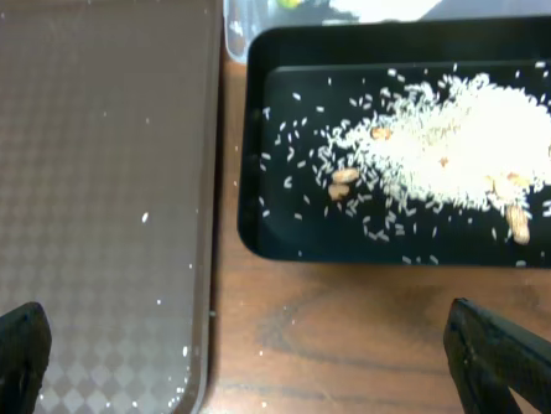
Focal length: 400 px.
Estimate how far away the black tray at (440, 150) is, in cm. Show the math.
Actual size ~ 17.5 cm
Opposite edges: (437, 256), (444, 22)
Size in the image = sqrt((444 - 437)**2 + (256 - 22)**2) = 234 px
Distance from the camera = focal length * actual size / size in the image = 400 * 17.5 / 234 = 29.9 cm
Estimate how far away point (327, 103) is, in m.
0.331
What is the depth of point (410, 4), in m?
0.324
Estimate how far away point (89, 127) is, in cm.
35.5
